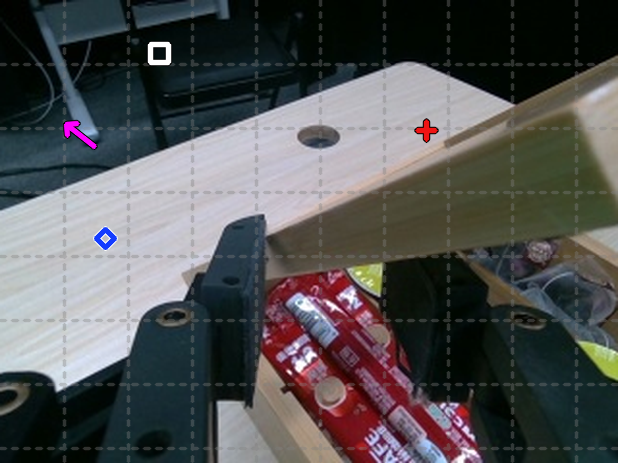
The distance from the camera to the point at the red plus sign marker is 51 cm.
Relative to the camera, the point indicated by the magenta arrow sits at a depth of 168 cm.
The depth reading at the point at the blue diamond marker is 37 cm.
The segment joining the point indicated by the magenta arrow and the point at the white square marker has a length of 78 cm.
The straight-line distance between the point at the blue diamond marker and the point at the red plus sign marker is 37 cm.
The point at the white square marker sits 116 cm from the camera.
